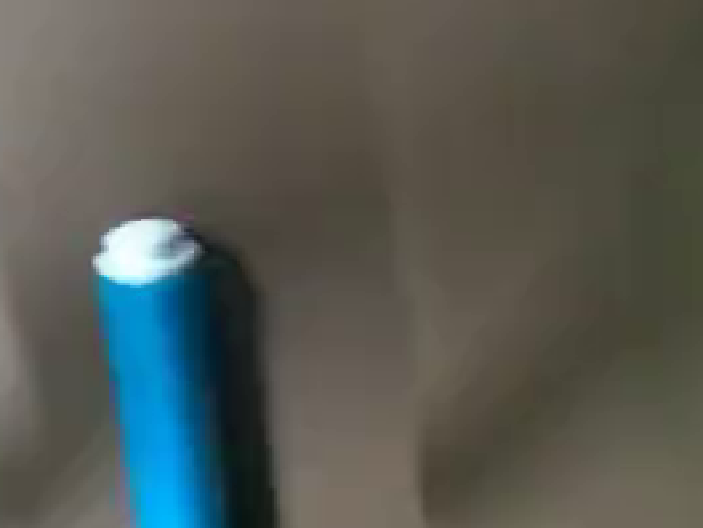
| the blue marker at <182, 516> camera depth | 158 millimetres. |
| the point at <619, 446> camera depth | 182 millimetres. |
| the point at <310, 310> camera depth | 163 millimetres. |
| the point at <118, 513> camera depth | 166 millimetres. |
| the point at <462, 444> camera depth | 175 millimetres. |
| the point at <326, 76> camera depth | 154 millimetres. |
